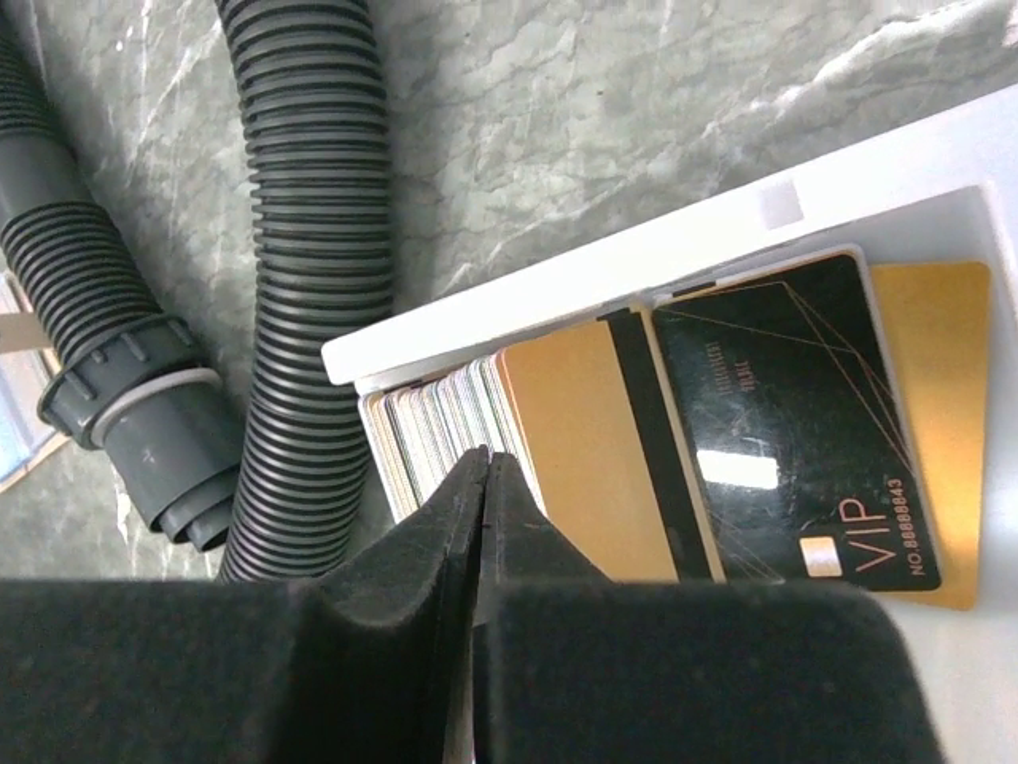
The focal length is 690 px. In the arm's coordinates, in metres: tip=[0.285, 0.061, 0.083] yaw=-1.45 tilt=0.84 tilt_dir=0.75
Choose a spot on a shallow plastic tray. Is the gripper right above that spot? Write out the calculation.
Shallow plastic tray: at (847, 175)
Going straight down, the gripper lands at: (542, 438)
Offset right in the picture ≈ 0.066 m
Offset up in the picture ≈ 0.059 m
Picture right, in the arm's axes = (cos(yaw), sin(yaw)) = (cos(-1.45), sin(-1.45)) = (0.121, -0.993)
Picture up, in the arm's axes = (-sin(yaw), cos(yaw)) = (0.993, 0.121)
Move = offset right · picture right + offset up · picture up = 0.066 · (0.121, -0.993) + 0.059 · (0.993, 0.121) = (0.067, -0.058) m
Target = tip + move = (0.285, 0.061) + (0.067, -0.058) = (0.352, 0.003) m
Distance to move = √(0.067² + (-0.058)²) = 0.089 m
Lined up (within 0.02 m)? 0.089 ≥ 0.02, so no
